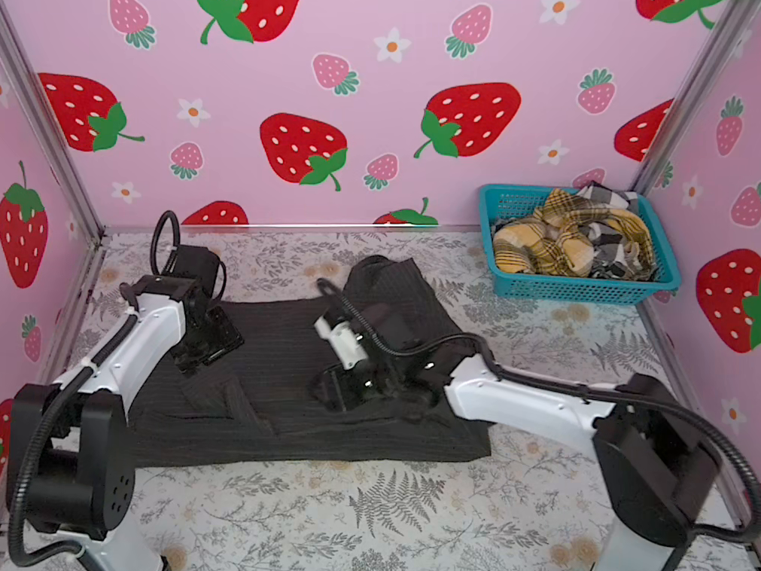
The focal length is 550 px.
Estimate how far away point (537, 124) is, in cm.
107.8
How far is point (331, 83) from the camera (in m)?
1.006
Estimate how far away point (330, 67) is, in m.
0.982
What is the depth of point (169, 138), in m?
1.091
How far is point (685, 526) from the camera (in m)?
0.462
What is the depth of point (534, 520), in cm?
84.4
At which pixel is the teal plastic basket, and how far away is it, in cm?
(499, 202), 119.7 cm
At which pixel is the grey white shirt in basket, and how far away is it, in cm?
(615, 253), 100.4 cm
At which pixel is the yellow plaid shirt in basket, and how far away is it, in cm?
(553, 243), 107.1 cm
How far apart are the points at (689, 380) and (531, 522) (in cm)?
46.6
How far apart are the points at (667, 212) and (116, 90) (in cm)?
111.0
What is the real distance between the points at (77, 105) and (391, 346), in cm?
77.2
